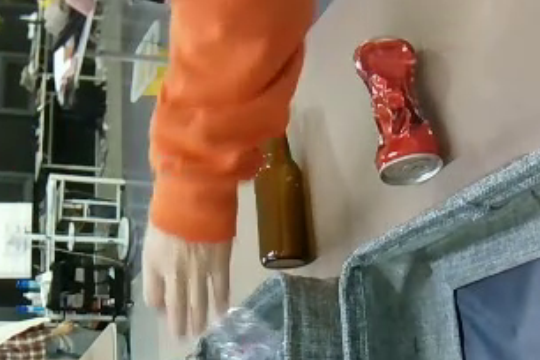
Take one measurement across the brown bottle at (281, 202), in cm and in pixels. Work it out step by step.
Actual span ≈ 5.2 cm
Opposite edges: (257, 206), (304, 200)
Apparent span = sqrt((304 - 257)^2 + (206 - 200)^2) = 47 px
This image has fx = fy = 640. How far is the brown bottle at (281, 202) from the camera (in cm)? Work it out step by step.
Depth = focal length * actual span / apparent span = 640 * 5.2 / 47 = 70.8 cm
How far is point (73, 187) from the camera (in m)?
4.86
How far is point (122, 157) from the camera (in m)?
4.78
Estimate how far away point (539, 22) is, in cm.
36.8
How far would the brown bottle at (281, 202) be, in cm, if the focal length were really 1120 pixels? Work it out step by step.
Depth = focal length * actual span / apparent span = 1120 * 5.2 / 47 = 123.9 cm
